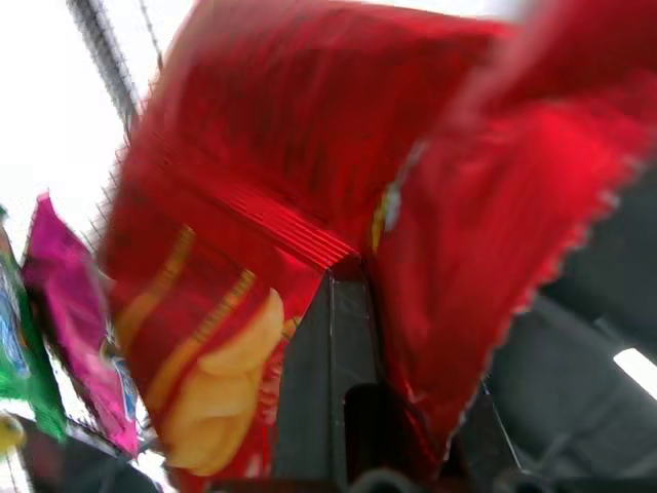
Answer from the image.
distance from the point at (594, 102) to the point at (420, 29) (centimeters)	3.8
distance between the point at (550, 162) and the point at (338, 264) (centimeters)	4.3
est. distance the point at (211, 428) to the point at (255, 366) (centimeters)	2.1
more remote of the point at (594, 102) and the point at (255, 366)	point at (255, 366)
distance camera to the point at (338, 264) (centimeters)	8.3
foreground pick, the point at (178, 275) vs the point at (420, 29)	point at (420, 29)
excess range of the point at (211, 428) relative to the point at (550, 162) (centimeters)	3.7
